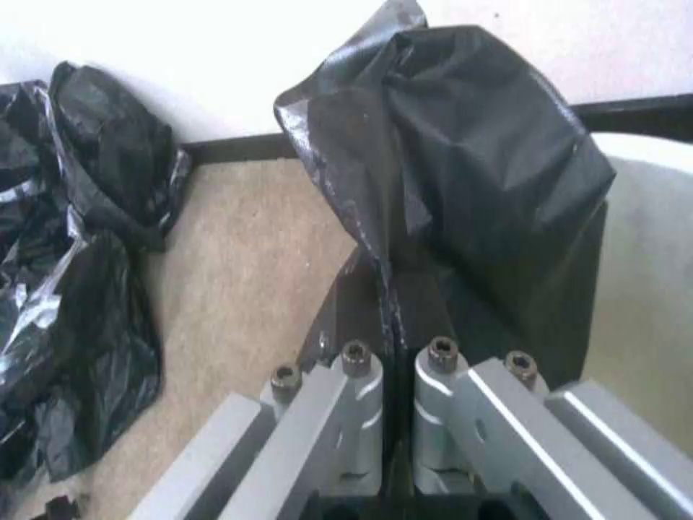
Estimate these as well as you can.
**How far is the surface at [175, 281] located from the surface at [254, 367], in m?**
0.259

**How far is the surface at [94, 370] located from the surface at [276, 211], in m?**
0.388

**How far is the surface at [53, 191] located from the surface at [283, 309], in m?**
0.504

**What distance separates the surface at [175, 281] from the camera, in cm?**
72.6

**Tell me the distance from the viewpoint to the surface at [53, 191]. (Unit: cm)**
69.0

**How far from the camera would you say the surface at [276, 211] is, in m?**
0.701

